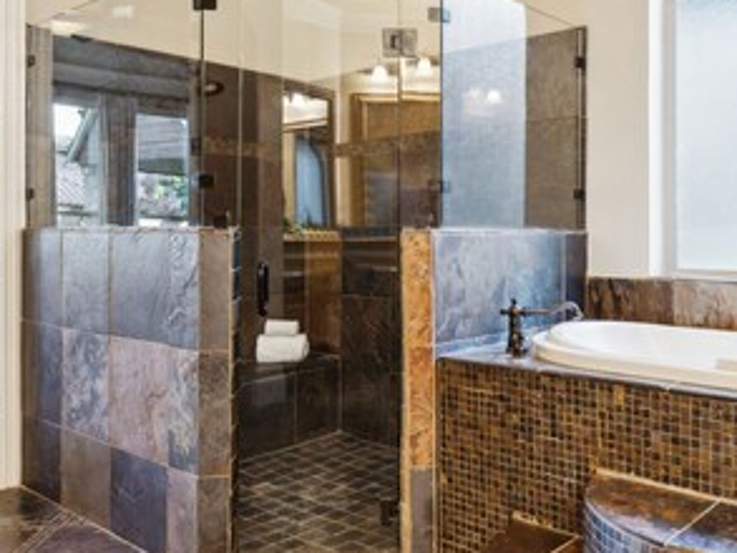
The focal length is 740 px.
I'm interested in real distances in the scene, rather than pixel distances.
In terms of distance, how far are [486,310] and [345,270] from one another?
70cm

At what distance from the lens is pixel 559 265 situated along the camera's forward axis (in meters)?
2.74

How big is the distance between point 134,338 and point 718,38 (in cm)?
229

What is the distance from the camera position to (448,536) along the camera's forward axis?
7.40ft

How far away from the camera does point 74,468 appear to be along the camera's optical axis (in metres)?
2.80

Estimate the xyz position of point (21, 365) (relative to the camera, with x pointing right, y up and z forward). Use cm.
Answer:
(-130, -33, 310)

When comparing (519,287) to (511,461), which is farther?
(519,287)

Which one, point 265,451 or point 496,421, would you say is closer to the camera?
point 496,421

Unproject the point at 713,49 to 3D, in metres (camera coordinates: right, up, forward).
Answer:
(1.29, 0.85, 2.58)

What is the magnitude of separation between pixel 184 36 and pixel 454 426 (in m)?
1.65

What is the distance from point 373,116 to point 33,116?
1.33 m

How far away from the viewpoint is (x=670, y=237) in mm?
2682

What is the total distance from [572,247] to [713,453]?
1.21m

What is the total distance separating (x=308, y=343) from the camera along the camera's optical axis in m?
3.00

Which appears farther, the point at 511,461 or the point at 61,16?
the point at 61,16

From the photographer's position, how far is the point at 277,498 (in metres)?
2.60

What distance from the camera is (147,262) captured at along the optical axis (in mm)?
2439

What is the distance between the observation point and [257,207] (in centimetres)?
276

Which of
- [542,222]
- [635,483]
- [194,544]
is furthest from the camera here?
[542,222]

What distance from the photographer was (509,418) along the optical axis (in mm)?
2095

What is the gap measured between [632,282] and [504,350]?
0.70 metres

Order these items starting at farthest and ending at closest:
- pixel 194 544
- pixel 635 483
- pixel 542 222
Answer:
pixel 542 222
pixel 194 544
pixel 635 483

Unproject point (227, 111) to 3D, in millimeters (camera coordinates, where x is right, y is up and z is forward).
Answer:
(-499, 609, 2766)
